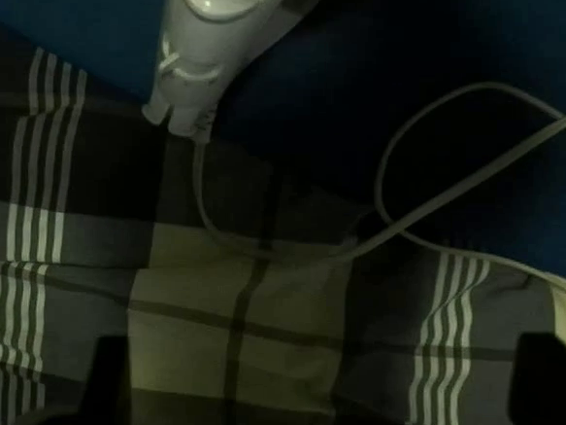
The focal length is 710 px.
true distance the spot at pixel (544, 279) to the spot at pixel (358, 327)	12.3cm
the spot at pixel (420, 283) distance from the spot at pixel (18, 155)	27.9cm
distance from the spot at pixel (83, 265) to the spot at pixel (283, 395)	16.6cm
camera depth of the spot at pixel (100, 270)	46.8cm
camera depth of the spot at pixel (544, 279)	49.2cm
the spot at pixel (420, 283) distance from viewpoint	49.1cm
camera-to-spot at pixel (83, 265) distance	46.5cm
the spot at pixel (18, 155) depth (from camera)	45.0cm
